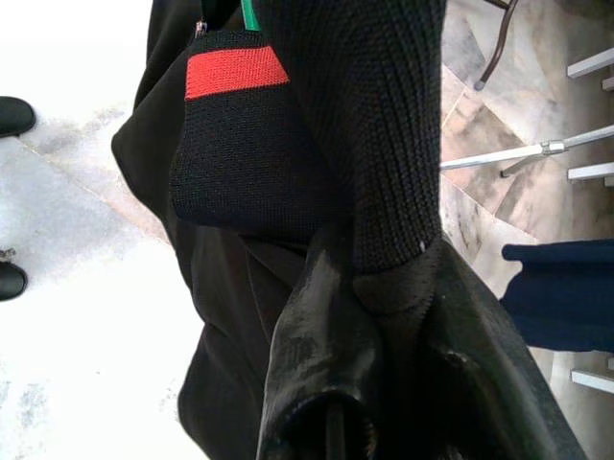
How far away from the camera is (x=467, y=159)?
0.921 meters

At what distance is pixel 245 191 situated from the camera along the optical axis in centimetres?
10.0

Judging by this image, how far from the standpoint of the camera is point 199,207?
4.12 inches

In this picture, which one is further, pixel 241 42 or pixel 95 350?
pixel 95 350

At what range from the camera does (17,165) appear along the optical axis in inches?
26.91

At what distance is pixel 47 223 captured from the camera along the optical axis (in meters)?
0.697

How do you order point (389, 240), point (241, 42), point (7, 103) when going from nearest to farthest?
point (389, 240)
point (241, 42)
point (7, 103)

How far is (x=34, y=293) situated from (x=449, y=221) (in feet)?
3.260

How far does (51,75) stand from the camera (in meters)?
0.718

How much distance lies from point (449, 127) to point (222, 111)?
3.708 feet

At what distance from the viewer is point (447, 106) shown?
3.649ft

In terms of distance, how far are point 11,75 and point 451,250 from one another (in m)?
0.881

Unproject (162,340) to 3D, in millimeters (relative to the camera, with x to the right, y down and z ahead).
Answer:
(-297, 233, 779)

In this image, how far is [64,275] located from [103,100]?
1.130ft

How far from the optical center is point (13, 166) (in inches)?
26.80

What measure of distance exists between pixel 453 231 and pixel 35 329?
1.010 meters

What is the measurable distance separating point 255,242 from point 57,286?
742 millimetres

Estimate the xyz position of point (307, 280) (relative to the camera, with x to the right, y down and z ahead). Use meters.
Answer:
(0.000, 0.009, 0.066)

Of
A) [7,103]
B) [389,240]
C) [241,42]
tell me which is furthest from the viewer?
[7,103]

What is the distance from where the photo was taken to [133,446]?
0.748 meters

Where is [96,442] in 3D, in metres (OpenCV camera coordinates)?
(-0.398, 0.405, 0.718)

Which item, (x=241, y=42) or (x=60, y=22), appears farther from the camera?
(x=60, y=22)
